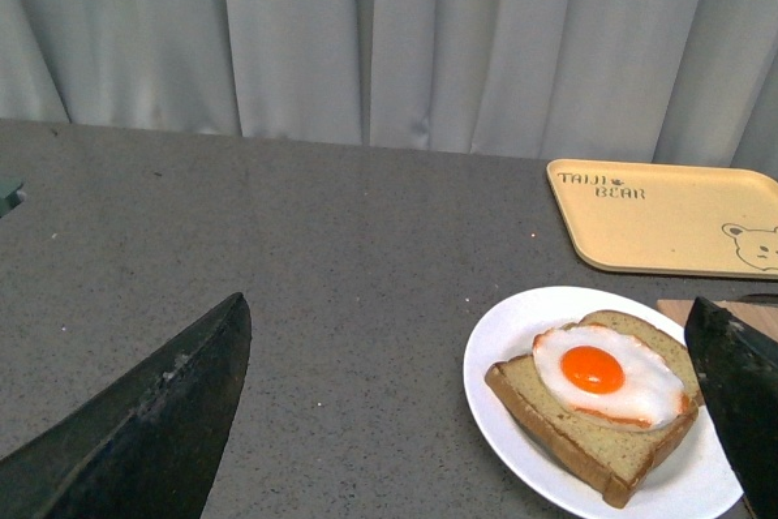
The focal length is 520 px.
The TCP must translate sideways to align with the plate at 679,493, by 0.153m to the right.
In the pointing direction, the distance still to close between the jaws and the egg slice at 601,372 is 0.178m.
To be in line with the egg slice at 601,372, the fingertips should slide 0.118m to the right.
Along where the gripper points, the separation between its tips and the plate at 679,493 is 0.112m.
